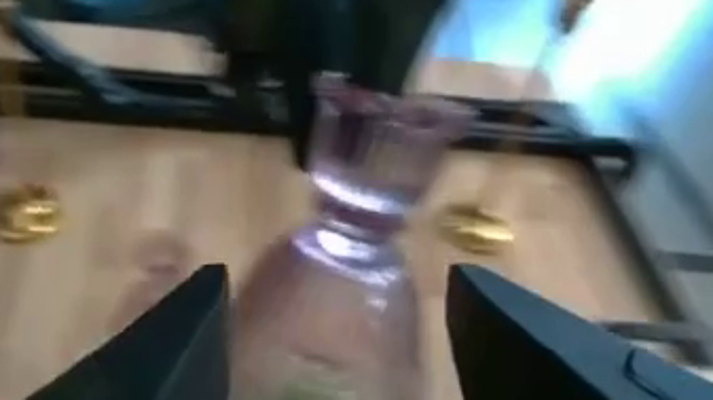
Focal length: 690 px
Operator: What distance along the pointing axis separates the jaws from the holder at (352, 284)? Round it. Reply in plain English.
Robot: The forward offset of the holder at (352, 284) from the gripper's fingertips along the gripper's pointing direction is 5 cm.
